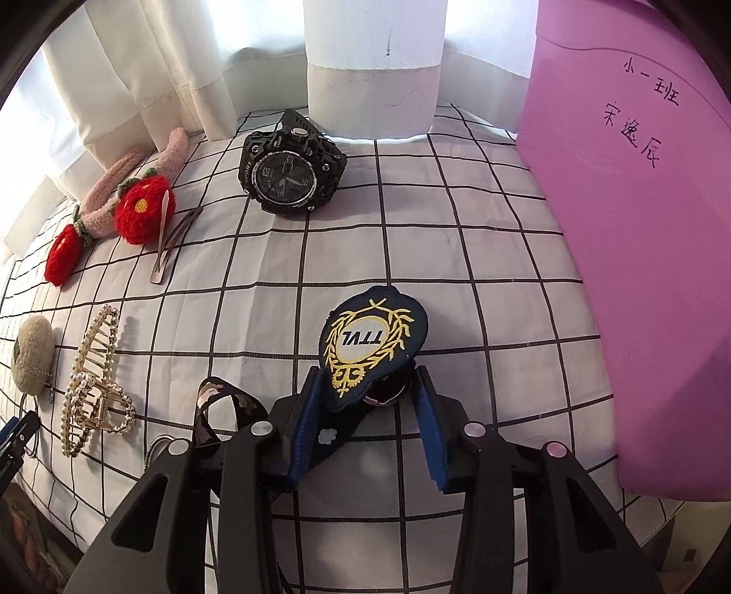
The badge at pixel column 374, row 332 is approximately 5 centimeters in width.
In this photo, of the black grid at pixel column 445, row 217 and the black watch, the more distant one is the black grid.
